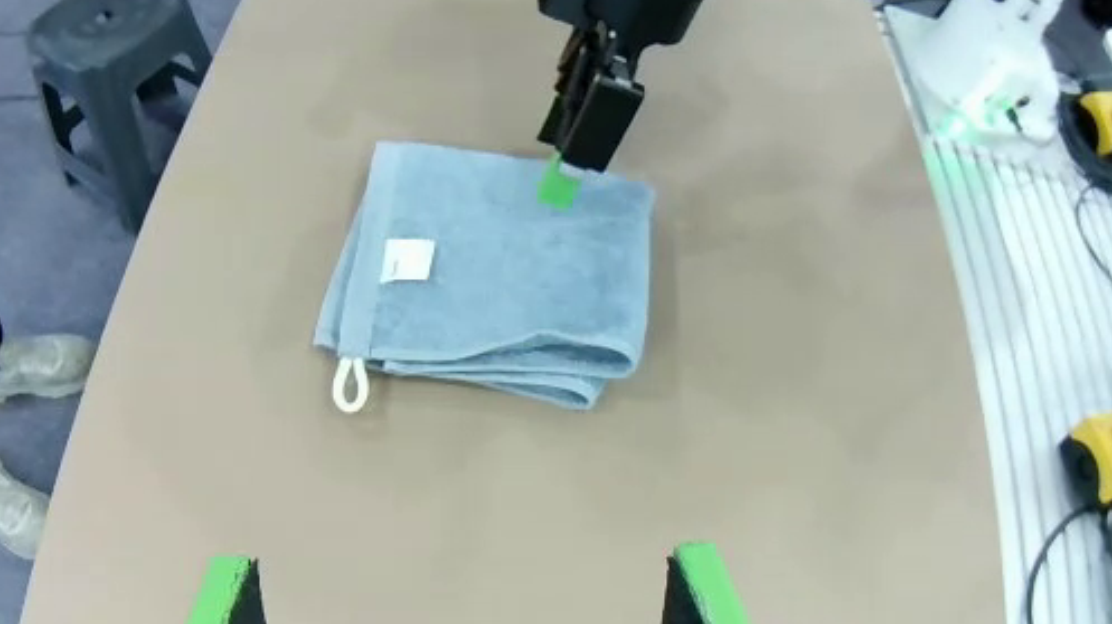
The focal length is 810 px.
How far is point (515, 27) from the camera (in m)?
0.634
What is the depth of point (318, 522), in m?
0.438
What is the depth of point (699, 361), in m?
0.496
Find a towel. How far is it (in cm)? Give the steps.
Location: (468, 280)
Endpoints: (344, 247), (648, 301)
Apparent span = √((648 − 344)² + (301 − 247)²) = 309 px
Physical span ≈ 19.6 cm
Distance from the camera = focal length × physical span ÷ apparent span = 810 × 19.6 ÷ 309 = 51.4 cm
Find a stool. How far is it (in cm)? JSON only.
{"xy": [110, 45], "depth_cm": 124.3}
